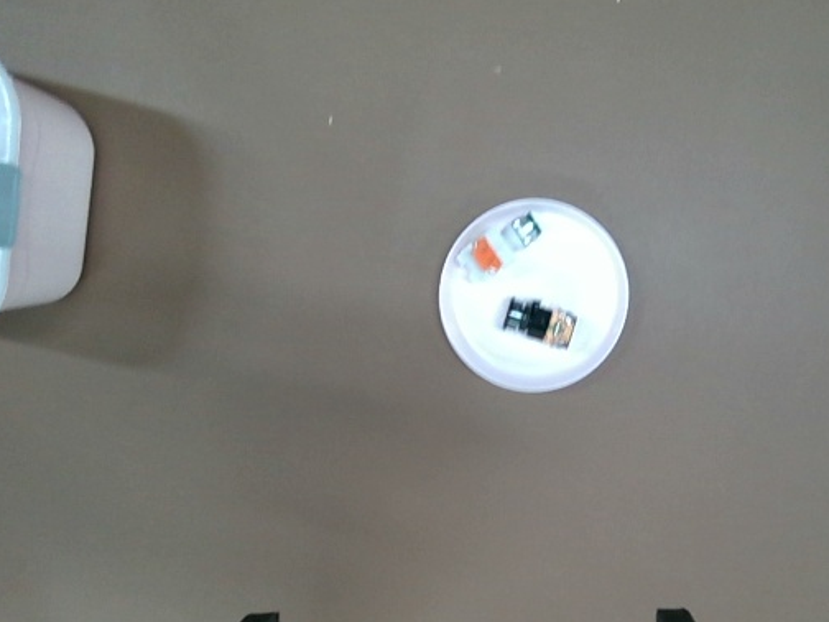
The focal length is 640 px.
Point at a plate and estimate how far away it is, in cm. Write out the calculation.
Pixel: (569, 272)
Opposite edges: (533, 198), (533, 392)
Size in pixels = 392 − 198 = 194 px
Actual size ≈ 18.8 cm
Depth = focal length × actual size / size in pixels = 640 × 18.8 / 194 = 62.0 cm
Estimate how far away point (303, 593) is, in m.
0.699
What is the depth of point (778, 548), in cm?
67.7
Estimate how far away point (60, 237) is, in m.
0.575
